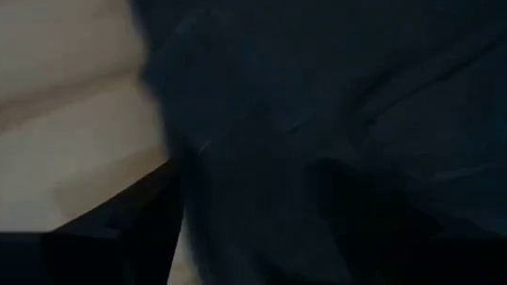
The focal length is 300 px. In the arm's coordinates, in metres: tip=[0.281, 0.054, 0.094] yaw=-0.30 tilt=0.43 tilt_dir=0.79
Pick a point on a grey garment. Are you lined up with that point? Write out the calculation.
Grey garment: at (348, 64)
Spot straight below the gripper: (215, 152)
Offset right in the picture ≈ 0.087 m
Offset up in the picture ≈ 0.059 m
Picture right, in the arm's axes = (cos(yaw), sin(yaw)) = (cos(-0.30), sin(-0.30)) = (0.955, -0.296)
Picture up, in the arm's axes = (-sin(yaw), cos(yaw)) = (0.296, 0.955)
Move = offset right × picture right + offset up × picture up = 0.087 × (0.955, -0.296) + 0.059 × (0.296, 0.955) = (0.101, 0.031) m
New position = tip + move = (0.281, 0.054) + (0.101, 0.031) = (0.382, 0.085) m
Length of the move = √(0.101² + 0.031²) = 0.106 m
Lined up (within 0.02 m)? 0.106 ≥ 0.02, so no
